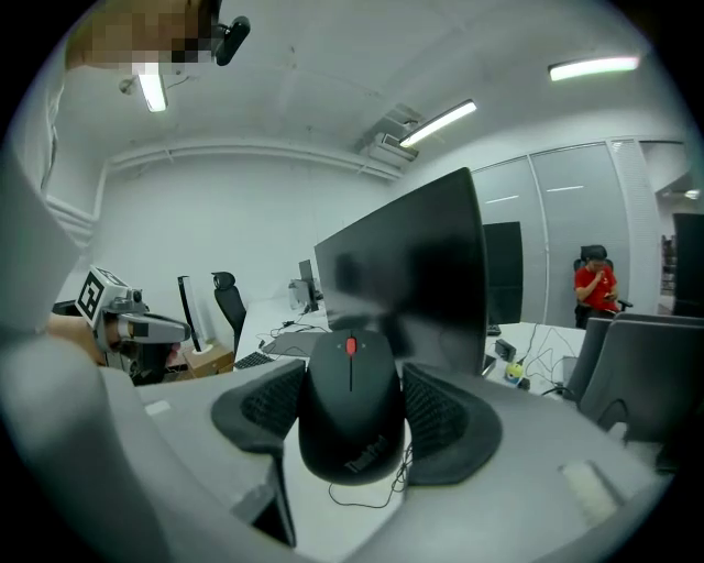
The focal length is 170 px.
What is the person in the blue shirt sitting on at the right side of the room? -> The person's shirt is red, not blue, and they are sitting on a dark office chair.
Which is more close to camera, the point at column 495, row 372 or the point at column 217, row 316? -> The point at column 495, row 372
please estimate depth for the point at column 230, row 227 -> 1.87 m
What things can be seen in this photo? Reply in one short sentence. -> There is a computer mouse, gripper jaws, monitors, a keyboard, desks, cables, office chairs, ceiling lights and people.
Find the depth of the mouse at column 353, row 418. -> 0.07 m
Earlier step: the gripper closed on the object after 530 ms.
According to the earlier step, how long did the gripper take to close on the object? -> 530 ms
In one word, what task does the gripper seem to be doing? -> Grasping
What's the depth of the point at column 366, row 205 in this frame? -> 3.14 m
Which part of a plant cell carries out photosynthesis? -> The chloroplast
